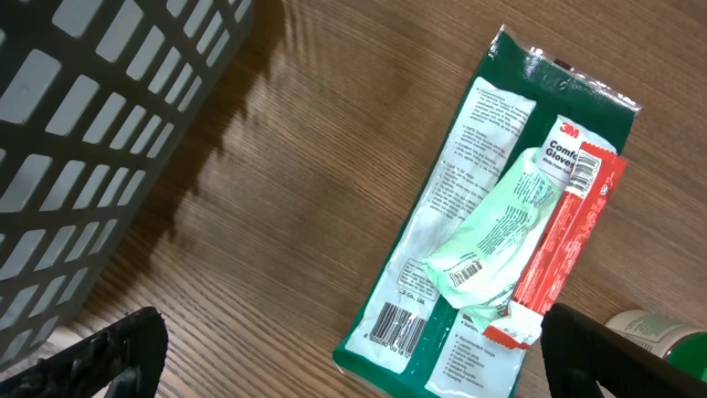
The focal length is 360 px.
| the green packet at (415, 349) lateral side vs the fingertips | right |
| end effector lateral offset to the bottle at (676, 341) | 21.2 centimeters to the right |
| the green packet at (415, 349) offset from fingertips along pointing direction | 12.2 centimeters |
| sensor-to-bottle at (676, 341) distance | 23.4 centimeters |
